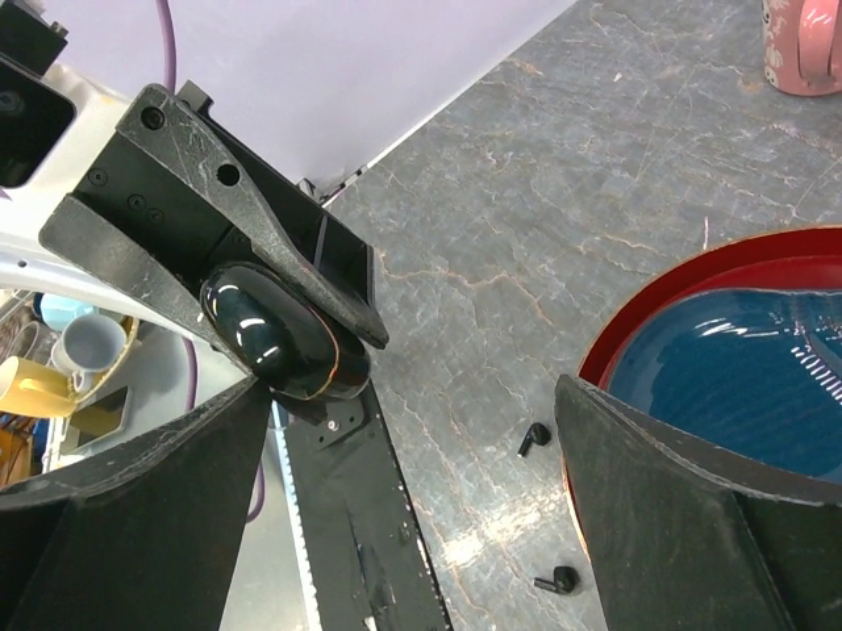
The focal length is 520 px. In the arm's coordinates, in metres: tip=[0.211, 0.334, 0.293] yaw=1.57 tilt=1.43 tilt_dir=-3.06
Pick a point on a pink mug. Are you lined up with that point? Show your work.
Pink mug: at (803, 59)
Where the gripper would land, going straight down: (615, 523)
Gap right in the image ≈ 0.193 m
Gap up in the image ≈ 0.256 m
Image right, in the arm's axes = (cos(yaw), sin(yaw)) = (cos(1.57), sin(1.57)) = (0.001, 1.000)
Image up, in the arm's axes = (-sin(yaw), cos(yaw)) = (-1.000, 0.001)
Move = gap right * image right + gap up * image up = 0.193 * (0.001, 1.000) + 0.256 * (-1.000, 0.001) = (-0.256, 0.193) m
Goal = tip + move = (0.211, 0.334) + (-0.256, 0.193) = (-0.045, 0.527) m
Distance to move = sqrt((-0.256)^2 + 0.193^2) = 0.321 m
Lined up (within 0.02 m)? 0.321 >= 0.02, so no
